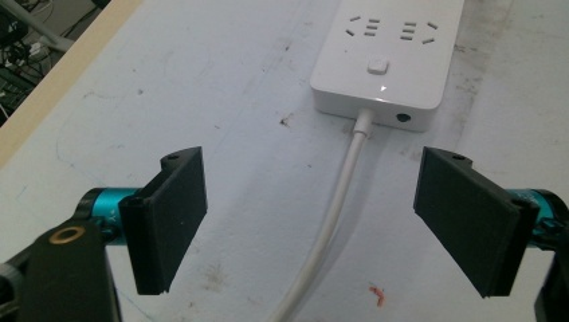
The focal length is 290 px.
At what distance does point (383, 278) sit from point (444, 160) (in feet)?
0.348

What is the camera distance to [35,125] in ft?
1.012

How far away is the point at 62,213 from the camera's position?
0.808ft

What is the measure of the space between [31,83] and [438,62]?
5.465ft

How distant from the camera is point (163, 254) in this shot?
0.076 m

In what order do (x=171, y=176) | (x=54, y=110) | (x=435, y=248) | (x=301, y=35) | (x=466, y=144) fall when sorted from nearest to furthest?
(x=171, y=176)
(x=435, y=248)
(x=466, y=144)
(x=301, y=35)
(x=54, y=110)

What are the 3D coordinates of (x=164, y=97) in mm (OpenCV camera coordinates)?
(-114, -60, 274)

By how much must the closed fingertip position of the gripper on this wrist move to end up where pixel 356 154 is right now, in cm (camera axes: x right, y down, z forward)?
(3.8, -1.2, 8.1)

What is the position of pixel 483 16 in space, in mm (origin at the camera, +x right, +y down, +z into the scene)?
(159, -115, 230)

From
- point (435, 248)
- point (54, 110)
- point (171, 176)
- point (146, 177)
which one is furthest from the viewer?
point (54, 110)

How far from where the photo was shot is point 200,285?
195 mm

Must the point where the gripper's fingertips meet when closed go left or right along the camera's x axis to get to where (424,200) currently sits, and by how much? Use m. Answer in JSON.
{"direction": "right", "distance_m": 0.043}

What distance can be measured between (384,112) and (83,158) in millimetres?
264

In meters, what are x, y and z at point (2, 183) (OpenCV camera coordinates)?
(-0.272, 0.021, 0.279)

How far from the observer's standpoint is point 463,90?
0.209m

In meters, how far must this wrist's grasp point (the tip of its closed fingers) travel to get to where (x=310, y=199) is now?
0.091

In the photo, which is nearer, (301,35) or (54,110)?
(301,35)

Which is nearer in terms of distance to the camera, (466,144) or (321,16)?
(466,144)

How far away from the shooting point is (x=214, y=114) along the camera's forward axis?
0.252 m

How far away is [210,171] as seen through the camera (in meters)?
0.230

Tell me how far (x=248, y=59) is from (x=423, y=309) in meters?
0.235

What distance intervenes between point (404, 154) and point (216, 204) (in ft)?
0.456

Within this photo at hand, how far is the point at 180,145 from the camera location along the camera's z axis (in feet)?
0.811

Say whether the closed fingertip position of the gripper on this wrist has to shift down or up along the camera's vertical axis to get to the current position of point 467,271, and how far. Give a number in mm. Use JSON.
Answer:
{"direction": "down", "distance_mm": 24}

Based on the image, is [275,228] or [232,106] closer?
[275,228]

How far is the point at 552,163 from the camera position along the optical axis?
0.177m

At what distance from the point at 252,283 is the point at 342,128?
126 millimetres
